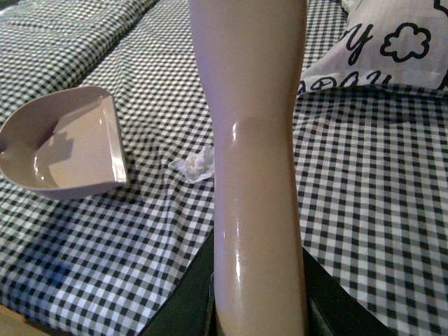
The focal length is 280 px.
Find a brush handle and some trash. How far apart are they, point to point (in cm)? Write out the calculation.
Brush handle: at (256, 140), depth: about 8.0 cm
Trash: at (195, 164), depth: about 51.0 cm
Difference in the image plane: about 6.1 cm
Depth difference = 51.0 - 8.0 = 43.0 cm
Total distance = sqrt(difference in the image plane^2 + depth difference^2) = sqrt(6.1^2 + 43.0^2) = 43.4 cm
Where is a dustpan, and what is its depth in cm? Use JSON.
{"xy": [66, 150], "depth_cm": 50.1}
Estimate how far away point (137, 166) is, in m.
0.560
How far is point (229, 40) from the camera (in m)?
0.089
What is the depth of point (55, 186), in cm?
46.5
